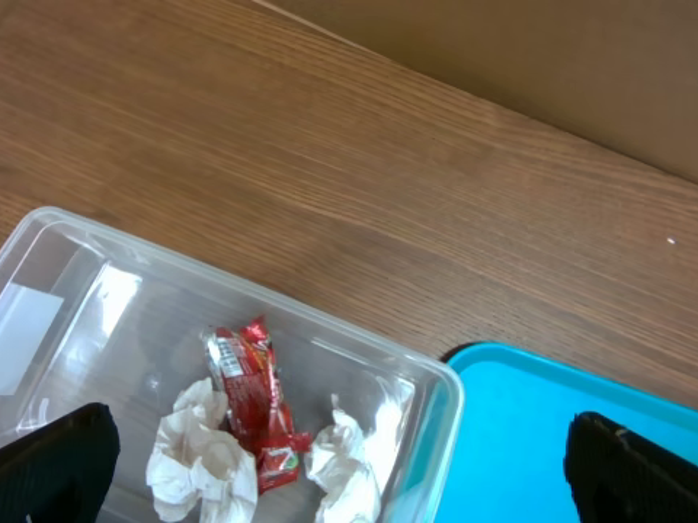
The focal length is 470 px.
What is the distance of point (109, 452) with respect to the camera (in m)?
0.09

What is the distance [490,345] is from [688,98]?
24.5 centimetres

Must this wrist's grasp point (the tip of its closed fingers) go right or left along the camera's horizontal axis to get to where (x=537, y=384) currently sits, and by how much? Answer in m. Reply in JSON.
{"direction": "right", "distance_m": 0.159}

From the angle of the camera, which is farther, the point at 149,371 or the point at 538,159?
the point at 538,159

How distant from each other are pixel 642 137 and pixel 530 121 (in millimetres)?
98

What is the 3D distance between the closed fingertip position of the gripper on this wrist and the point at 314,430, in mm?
302

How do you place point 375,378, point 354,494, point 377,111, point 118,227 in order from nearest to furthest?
point 354,494, point 375,378, point 118,227, point 377,111

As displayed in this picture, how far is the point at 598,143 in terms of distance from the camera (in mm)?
455

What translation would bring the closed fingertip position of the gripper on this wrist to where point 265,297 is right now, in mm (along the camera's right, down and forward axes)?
(-54, -10, 219)

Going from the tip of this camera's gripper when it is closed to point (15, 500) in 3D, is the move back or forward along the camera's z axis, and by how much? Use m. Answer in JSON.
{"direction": "back", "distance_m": 0.029}

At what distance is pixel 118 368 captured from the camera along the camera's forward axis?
0.39m

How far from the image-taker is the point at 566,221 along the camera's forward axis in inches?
17.11

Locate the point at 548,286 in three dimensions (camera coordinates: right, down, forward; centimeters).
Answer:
(17.6, 2.3, 41.8)

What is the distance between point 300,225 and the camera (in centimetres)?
42.9

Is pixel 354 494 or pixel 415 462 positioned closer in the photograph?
pixel 354 494

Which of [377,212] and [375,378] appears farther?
[377,212]

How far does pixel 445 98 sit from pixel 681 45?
0.19m

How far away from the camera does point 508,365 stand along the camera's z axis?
0.40 metres

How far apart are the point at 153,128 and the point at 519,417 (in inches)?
16.60

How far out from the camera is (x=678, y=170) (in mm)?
443

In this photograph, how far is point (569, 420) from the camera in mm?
388

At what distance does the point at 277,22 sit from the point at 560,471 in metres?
0.49

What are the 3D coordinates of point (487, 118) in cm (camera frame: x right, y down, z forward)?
(13.5, -13.9, 46.1)

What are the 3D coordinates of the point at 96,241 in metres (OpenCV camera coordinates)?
(-0.185, -0.014, 0.342)

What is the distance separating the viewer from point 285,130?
17.86 inches

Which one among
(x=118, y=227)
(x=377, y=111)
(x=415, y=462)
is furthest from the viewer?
(x=377, y=111)

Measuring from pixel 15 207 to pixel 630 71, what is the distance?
539 mm
